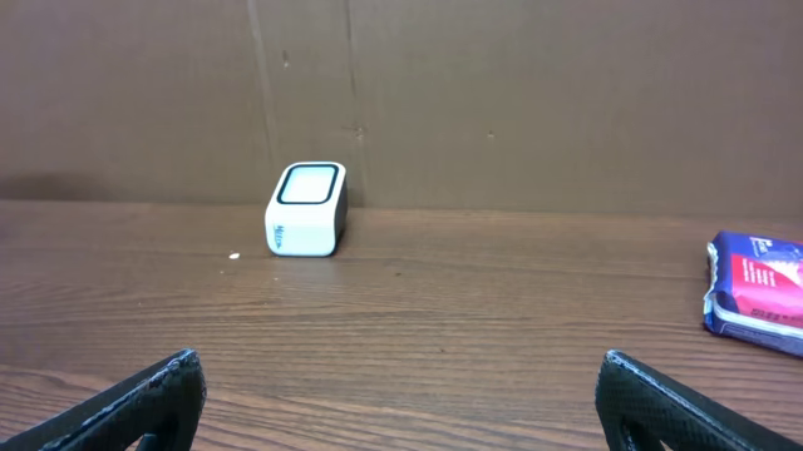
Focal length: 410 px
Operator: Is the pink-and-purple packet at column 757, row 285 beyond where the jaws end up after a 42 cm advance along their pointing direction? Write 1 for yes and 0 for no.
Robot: 0
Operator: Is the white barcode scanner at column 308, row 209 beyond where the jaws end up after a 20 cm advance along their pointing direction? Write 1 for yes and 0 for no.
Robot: 1
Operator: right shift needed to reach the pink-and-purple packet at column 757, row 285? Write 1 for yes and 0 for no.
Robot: 1
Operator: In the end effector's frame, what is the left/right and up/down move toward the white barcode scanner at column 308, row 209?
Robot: Left: 11.5 cm, then down: 12.4 cm.
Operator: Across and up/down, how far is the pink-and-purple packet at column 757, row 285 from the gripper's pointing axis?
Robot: Right: 29.8 cm, then down: 11.5 cm.
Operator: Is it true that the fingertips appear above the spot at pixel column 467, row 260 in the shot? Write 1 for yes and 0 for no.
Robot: 0.
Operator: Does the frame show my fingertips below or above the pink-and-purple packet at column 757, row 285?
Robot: Below.
